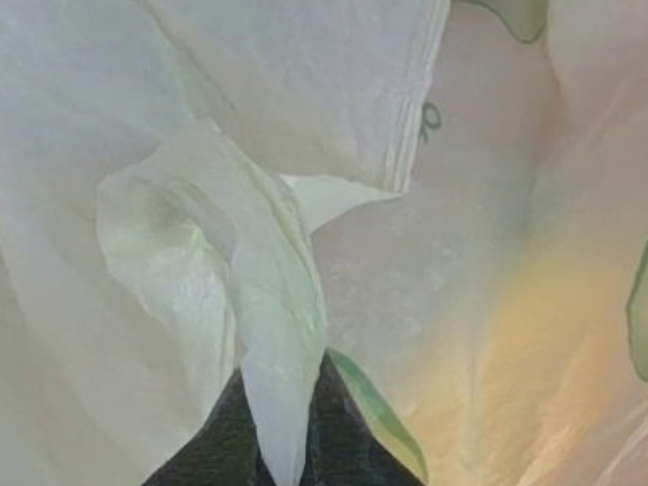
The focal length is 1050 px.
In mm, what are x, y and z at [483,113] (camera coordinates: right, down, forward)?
(51, -41, 337)

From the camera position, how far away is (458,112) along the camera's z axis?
33.6cm

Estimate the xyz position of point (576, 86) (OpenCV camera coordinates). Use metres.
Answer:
(0.077, -0.048, 0.326)

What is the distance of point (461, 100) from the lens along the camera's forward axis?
0.34 metres

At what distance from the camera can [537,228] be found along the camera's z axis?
1.051ft

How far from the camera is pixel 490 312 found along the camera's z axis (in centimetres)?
31.1

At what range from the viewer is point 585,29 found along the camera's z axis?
1.044ft

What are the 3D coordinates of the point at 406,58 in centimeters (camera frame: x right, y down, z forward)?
(1.5, -3.3, 18.9)

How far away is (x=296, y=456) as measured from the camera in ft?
0.33

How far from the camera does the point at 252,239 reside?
130 millimetres

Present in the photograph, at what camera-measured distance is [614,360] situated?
278 mm

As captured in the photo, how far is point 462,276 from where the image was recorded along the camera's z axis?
31.8 cm
